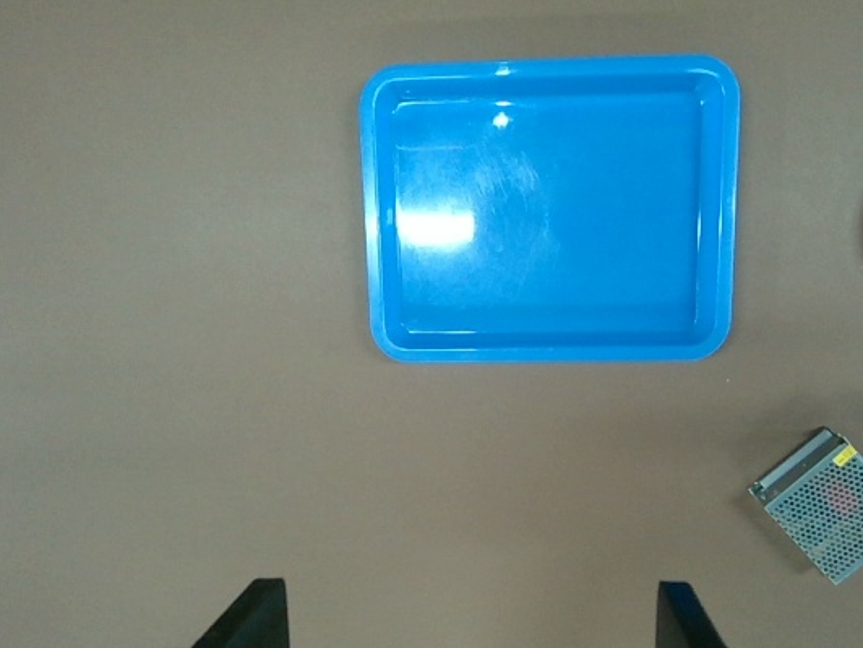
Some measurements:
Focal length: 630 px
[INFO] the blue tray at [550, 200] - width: 33 cm
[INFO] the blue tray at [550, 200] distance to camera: 59 cm
